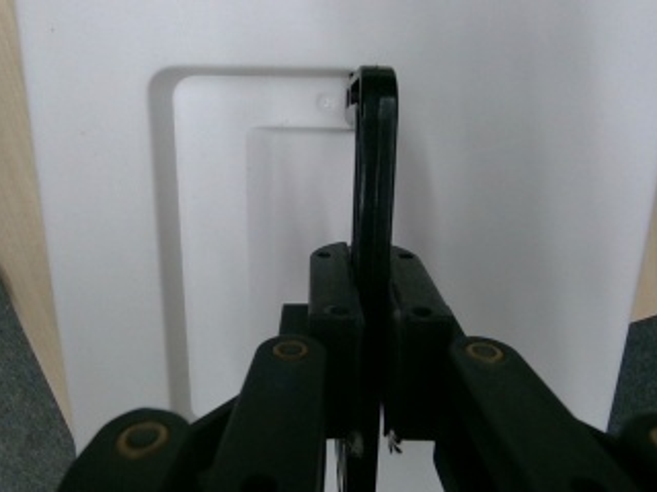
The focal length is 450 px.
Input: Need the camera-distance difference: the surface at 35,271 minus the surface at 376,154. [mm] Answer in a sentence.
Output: The surface at 35,271 is farther from the camera than the surface at 376,154 by 165 mm.
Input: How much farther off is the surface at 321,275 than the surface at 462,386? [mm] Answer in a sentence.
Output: Relative to the surface at 462,386, the surface at 321,275 is further back by 25 mm.
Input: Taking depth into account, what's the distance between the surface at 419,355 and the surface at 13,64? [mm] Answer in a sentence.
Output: The vector from the surface at 419,355 to the surface at 13,64 has a length of 257 mm.
